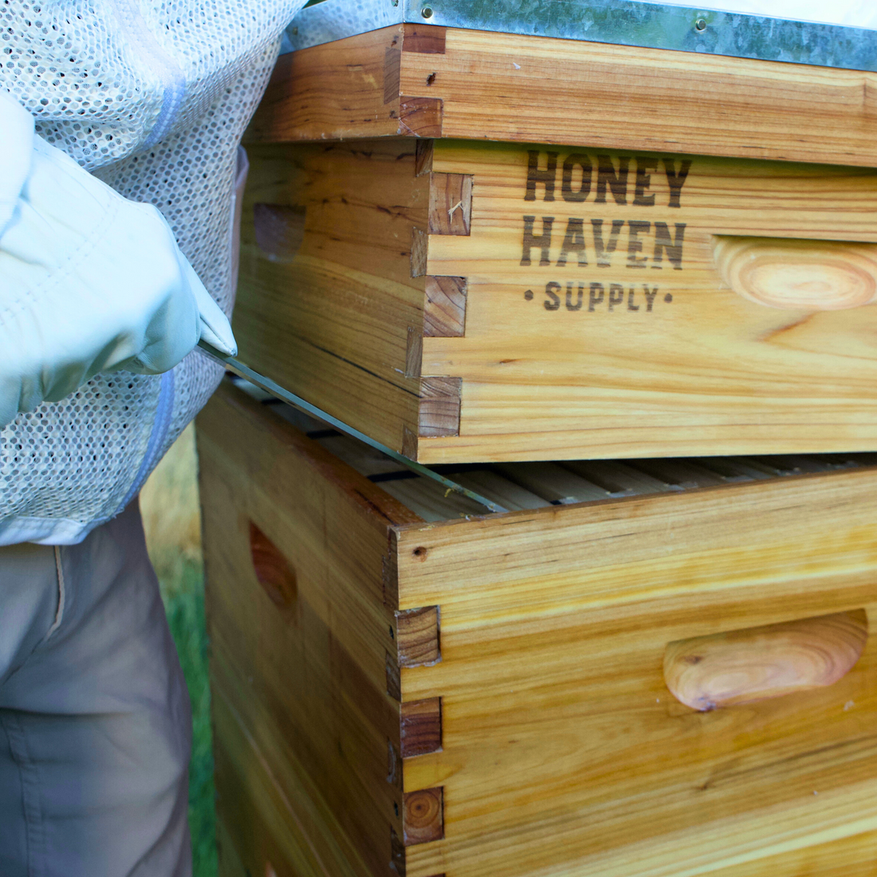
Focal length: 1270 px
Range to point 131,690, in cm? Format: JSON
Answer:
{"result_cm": 72.3}
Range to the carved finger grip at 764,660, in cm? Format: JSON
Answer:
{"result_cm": 72.7}
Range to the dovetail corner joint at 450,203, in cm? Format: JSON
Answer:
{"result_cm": 61.2}
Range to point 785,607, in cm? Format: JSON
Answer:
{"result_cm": 71.3}
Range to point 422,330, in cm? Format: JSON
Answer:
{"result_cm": 62.0}
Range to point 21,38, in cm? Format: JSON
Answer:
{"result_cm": 56.0}
